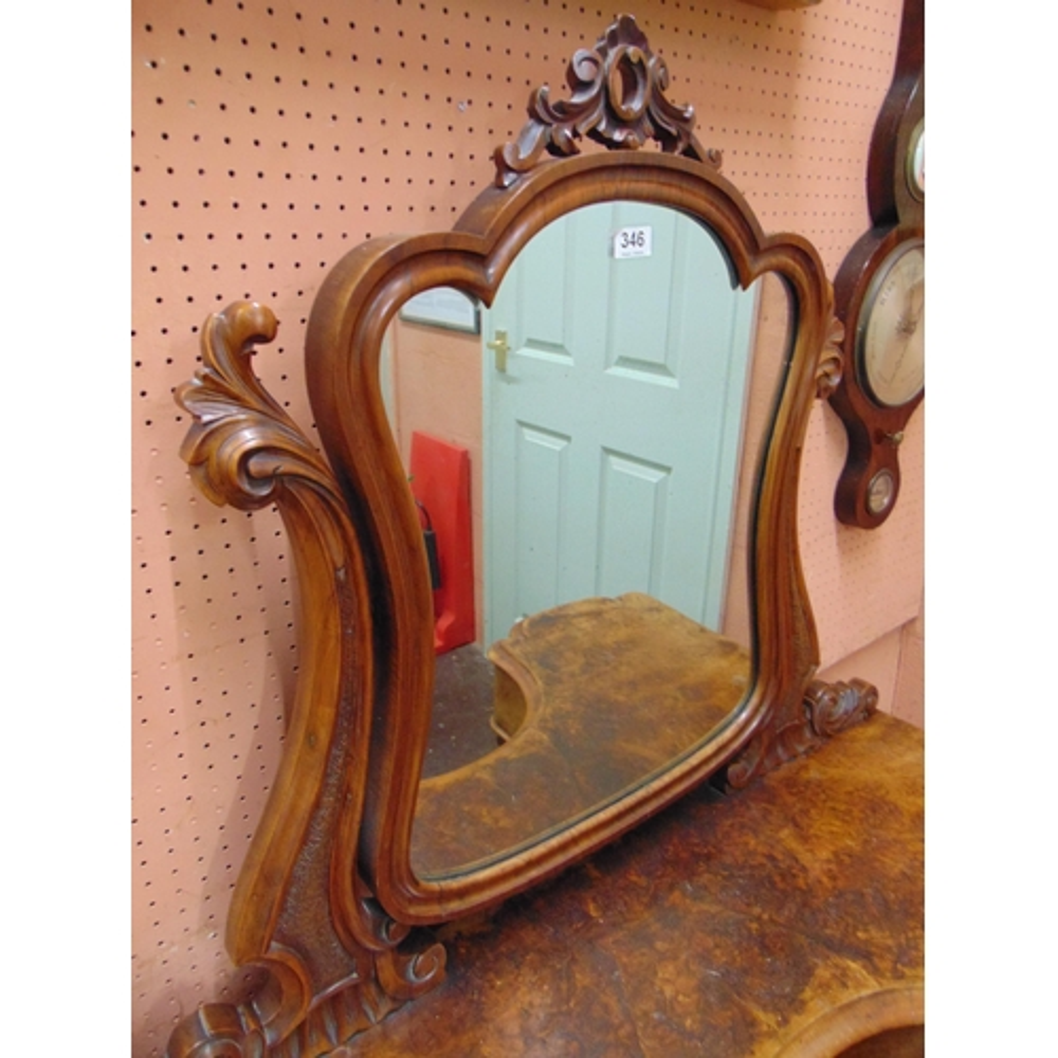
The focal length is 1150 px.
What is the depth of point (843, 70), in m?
1.15
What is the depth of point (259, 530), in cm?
87.0
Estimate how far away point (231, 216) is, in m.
0.81
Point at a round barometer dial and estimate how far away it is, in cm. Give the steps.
Position in the image: (894, 329)
Edge pixels: (887, 407), (904, 244)
Size in pixels = √((904 − 887)² + (407 − 244)²) = 164 px
Actual size ≈ 18.0 cm
Distance = focal length × actual size ÷ size in pixels = 1150 × 18.0 ÷ 164 = 126.2 cm
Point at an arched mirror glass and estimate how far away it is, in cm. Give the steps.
Position in the image: (585, 513)
Edge pixels: (527, 843), (635, 202)
Size in pixels = √((635 − 527)² + (843 − 202)²) = 650 px
Actual size ≈ 62.3 cm
Distance = focal length × actual size ÷ size in pixels = 1150 × 62.3 ÷ 650 = 110.2 cm
